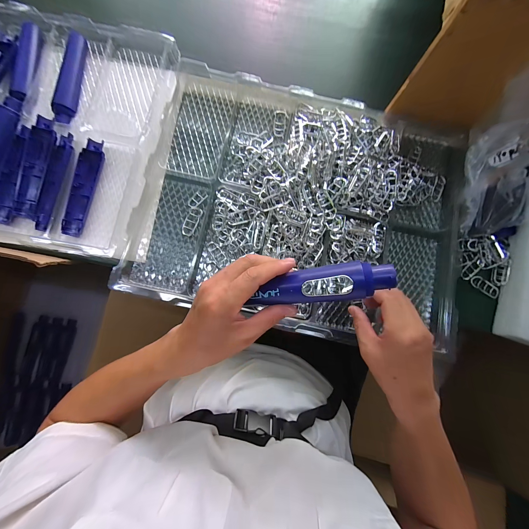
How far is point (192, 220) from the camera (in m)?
0.406
